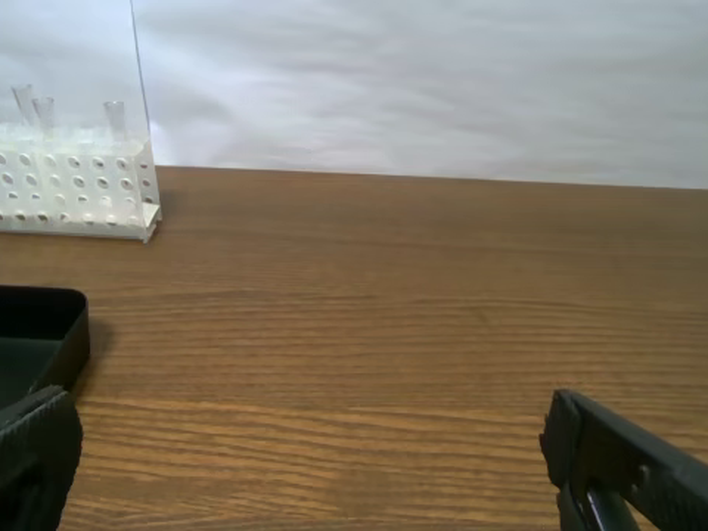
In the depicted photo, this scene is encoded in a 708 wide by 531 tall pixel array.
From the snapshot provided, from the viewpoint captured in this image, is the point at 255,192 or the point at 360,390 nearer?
the point at 360,390

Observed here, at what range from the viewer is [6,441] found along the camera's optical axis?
0.240ft

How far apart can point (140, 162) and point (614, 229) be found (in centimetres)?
50.5

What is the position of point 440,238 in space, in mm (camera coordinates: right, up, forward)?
(88, 28, 511)

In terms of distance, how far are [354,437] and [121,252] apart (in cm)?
28.6

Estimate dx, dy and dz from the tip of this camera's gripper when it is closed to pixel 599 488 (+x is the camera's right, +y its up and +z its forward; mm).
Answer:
(50, -6, -15)

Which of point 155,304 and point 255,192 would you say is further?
point 255,192

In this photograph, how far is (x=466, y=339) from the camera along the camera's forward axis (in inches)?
15.00

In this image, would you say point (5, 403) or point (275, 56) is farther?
point (275, 56)

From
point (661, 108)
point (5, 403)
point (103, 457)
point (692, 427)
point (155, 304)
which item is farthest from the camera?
point (661, 108)

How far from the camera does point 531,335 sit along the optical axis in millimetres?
394

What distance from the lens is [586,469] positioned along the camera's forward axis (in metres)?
0.087

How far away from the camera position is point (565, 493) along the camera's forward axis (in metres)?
0.093

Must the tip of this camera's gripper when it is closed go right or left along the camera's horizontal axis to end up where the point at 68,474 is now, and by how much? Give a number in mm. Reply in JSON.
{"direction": "left", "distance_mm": 48}

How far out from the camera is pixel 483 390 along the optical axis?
1.114 ft

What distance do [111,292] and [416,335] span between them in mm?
253

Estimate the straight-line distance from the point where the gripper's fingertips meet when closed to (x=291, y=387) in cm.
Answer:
23.3

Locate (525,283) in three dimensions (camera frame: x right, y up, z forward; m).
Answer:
(0.155, -0.017, 0.454)

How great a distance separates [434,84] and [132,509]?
1.709ft

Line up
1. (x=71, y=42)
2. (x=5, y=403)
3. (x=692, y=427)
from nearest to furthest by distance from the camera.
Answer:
1. (x=5, y=403)
2. (x=692, y=427)
3. (x=71, y=42)

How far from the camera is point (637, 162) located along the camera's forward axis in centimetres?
64.9

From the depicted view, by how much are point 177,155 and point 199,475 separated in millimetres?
447

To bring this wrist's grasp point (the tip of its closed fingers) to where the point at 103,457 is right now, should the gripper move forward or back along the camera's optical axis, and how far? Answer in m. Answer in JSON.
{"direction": "forward", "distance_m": 0.164}

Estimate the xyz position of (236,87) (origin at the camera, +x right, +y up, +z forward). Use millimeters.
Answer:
(-139, 210, 560)

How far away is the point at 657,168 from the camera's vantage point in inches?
25.79

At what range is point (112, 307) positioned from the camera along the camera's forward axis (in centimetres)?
37.1

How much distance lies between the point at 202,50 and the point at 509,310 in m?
0.428
